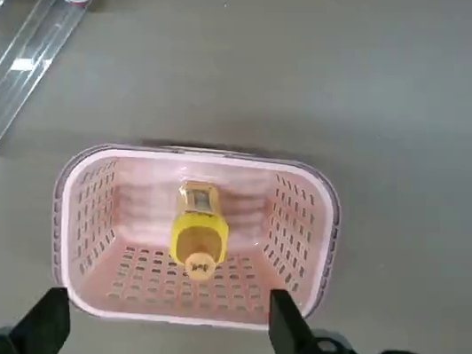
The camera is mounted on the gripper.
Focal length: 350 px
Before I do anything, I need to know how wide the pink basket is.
20.1 centimetres

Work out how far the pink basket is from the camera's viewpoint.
40.8 centimetres

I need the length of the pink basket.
30.1 centimetres

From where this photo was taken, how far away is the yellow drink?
35.1 centimetres

